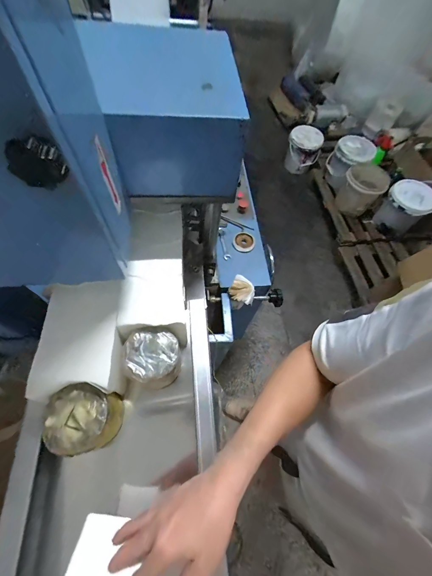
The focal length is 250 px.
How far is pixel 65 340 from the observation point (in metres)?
0.398

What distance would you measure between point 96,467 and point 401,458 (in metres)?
0.500

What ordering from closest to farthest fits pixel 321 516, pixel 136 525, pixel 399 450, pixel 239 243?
1. pixel 399 450
2. pixel 136 525
3. pixel 321 516
4. pixel 239 243

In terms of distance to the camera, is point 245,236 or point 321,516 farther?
point 245,236

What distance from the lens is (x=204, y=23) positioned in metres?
0.951

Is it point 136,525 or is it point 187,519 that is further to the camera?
point 136,525

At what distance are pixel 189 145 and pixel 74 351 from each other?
369 mm

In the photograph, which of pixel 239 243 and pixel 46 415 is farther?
pixel 239 243

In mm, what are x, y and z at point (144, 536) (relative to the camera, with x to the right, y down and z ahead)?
(-84, 290, 290)

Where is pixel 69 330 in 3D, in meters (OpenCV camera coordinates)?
(-0.239, 0.069, 0.405)

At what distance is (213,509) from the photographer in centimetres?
26.5

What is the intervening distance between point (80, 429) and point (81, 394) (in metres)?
0.048

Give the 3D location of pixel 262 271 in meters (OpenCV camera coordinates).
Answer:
(0.154, -0.056, 0.825)

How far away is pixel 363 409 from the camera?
0.903ft

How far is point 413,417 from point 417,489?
0.184 feet

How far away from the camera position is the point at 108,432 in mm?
378

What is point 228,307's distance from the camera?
73.4cm

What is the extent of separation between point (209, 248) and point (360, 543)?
560 millimetres

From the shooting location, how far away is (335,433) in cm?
32.1

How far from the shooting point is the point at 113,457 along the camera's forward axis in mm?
504

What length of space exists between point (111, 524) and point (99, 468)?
165 millimetres

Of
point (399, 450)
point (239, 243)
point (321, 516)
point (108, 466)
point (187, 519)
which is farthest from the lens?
point (239, 243)

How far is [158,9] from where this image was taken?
3.254 feet
